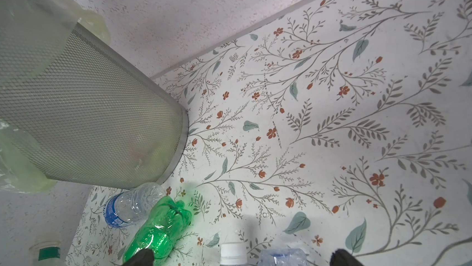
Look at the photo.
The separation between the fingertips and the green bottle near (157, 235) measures 23.7 cm.
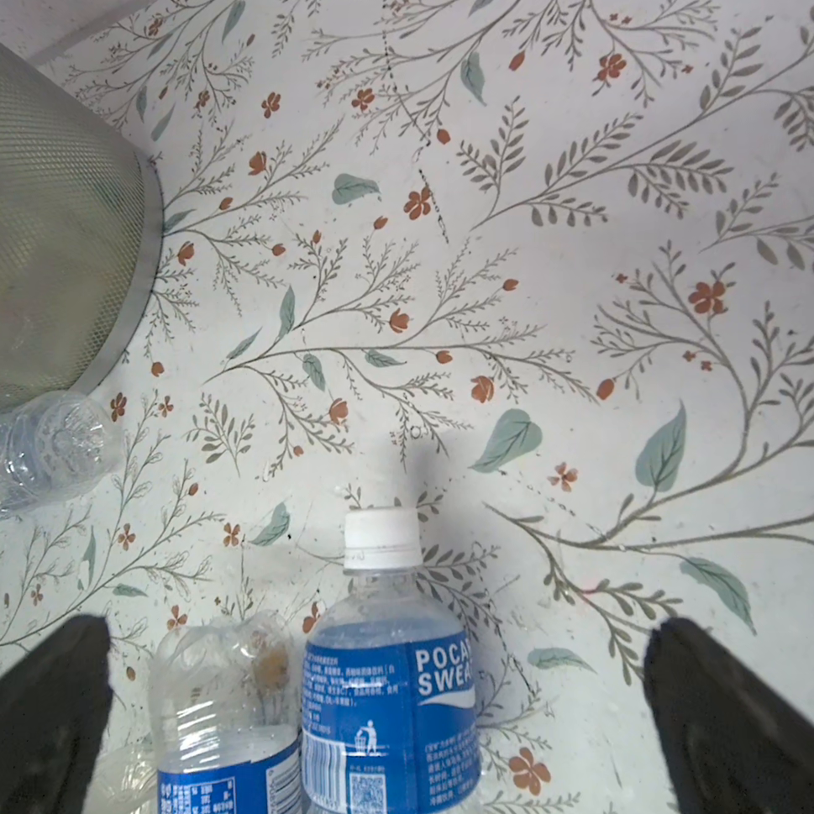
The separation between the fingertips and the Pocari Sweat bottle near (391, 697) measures 11.3 cm.
